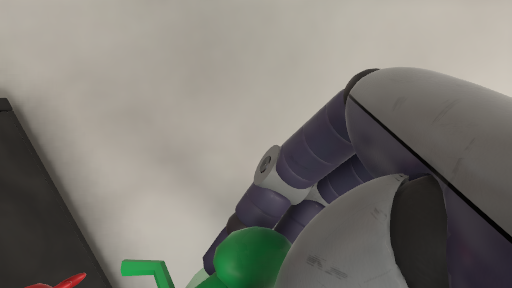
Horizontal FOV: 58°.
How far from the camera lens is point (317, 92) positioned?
1.080 ft

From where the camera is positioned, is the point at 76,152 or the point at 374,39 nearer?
the point at 374,39

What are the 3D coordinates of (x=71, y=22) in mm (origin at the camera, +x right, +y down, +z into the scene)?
(-153, -101, 379)

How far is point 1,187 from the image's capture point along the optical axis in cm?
34.1

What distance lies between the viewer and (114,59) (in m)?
0.372

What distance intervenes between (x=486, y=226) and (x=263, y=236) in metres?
0.088

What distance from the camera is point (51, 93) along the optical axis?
15.50 inches

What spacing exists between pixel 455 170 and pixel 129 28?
0.333 m

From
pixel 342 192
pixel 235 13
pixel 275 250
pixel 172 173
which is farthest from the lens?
pixel 172 173

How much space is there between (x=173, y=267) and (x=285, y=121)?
156 millimetres

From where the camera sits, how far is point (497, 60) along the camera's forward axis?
0.294 meters

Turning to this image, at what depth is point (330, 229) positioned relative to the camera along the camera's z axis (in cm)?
8.8

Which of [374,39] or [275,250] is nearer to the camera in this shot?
[275,250]

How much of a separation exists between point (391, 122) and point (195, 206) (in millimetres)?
284

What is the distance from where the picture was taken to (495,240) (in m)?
0.063

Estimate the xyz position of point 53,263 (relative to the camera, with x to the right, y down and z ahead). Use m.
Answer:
(-0.153, 0.090, 0.346)

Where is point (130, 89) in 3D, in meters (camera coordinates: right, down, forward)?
(-0.102, -0.044, 0.372)

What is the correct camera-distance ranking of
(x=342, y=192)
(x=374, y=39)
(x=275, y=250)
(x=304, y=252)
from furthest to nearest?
(x=374, y=39)
(x=342, y=192)
(x=275, y=250)
(x=304, y=252)

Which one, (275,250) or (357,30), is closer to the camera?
(275,250)

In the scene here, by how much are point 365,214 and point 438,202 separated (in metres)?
0.013

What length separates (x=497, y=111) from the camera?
0.268 feet

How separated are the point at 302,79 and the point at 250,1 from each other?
6.9 centimetres

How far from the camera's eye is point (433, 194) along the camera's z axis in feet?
0.261
